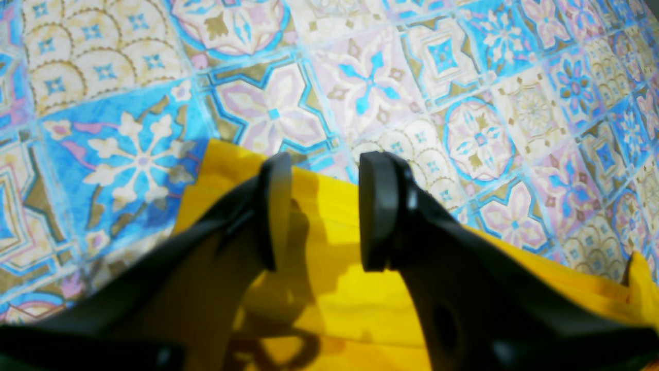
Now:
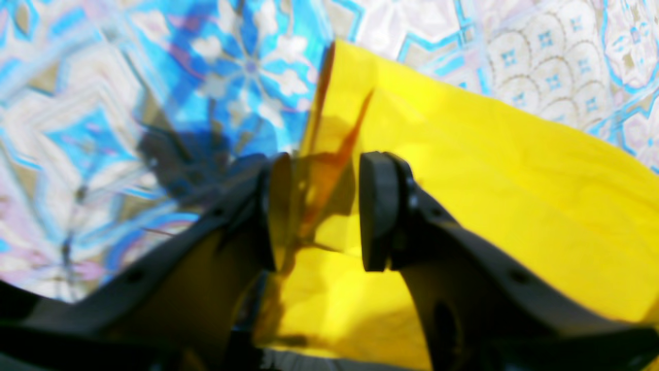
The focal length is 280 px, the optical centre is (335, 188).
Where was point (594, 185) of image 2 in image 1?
hidden
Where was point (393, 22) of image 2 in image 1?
[271, 132]
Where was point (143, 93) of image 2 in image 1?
[34, 179]
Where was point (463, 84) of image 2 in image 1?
[335, 177]
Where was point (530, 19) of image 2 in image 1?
[382, 134]
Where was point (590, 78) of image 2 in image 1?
[439, 175]
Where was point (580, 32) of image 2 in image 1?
[425, 142]
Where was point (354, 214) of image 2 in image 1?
hidden
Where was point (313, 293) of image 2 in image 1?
out of view
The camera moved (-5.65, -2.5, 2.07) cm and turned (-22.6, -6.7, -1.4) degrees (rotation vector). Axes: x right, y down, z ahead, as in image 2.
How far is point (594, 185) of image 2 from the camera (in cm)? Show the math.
Same point in image 1: hidden, so can't triangulate
Estimated depth: about 19.6 cm
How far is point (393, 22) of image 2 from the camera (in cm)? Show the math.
Same point in image 1: (271, 132)
Lens distortion: small
With the camera's turn undone = (271, 132) rotated by (22.6, 6.7, 1.4) degrees = (300, 1)
Shift in x = 300 - 393 = -93 px
Pixels from centre = 300 - 335 = -35 px
Depth = (focal length * move right - pixels from centre * move ahead) / shift = (280 * (-5.65) - (-35) * 2.07) / (-93) = (-1582 - (-72.45)) / (-93) = -1509.55 / (-93) = 16.2 cm
